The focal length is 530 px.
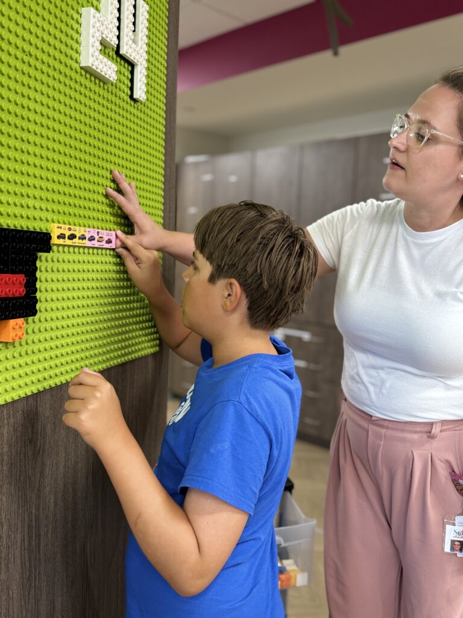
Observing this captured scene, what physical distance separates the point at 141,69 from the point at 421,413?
2.99 feet

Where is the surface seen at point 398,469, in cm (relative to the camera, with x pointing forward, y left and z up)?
(114, -36, -35)

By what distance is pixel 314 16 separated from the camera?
132 inches

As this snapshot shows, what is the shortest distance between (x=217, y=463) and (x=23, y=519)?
314 millimetres

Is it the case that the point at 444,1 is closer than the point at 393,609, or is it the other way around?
the point at 393,609

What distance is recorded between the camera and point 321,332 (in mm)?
4047

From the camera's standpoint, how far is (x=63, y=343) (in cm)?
84

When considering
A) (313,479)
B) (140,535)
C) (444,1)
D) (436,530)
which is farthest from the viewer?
(313,479)

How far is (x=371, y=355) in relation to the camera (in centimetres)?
122

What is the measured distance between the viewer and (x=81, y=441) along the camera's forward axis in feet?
3.06

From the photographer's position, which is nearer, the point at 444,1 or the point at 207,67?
the point at 444,1

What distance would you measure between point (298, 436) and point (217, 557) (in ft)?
12.2

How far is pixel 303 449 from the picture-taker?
403cm

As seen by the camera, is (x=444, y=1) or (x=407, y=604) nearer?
(x=407, y=604)

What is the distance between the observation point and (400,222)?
48.4 inches

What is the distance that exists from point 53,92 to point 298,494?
2.90 metres

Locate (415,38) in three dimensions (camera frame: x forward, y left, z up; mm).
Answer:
(3139, -1101, 1612)

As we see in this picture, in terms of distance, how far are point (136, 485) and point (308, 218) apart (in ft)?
12.0

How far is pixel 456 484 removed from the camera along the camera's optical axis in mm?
1110

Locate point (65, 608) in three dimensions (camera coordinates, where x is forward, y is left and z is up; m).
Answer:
(0.92, 0.29, -0.52)

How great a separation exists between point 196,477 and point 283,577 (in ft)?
2.96

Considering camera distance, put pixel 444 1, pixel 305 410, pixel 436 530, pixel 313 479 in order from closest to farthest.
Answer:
pixel 436 530 < pixel 444 1 < pixel 313 479 < pixel 305 410

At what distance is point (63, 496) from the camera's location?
2.94 ft
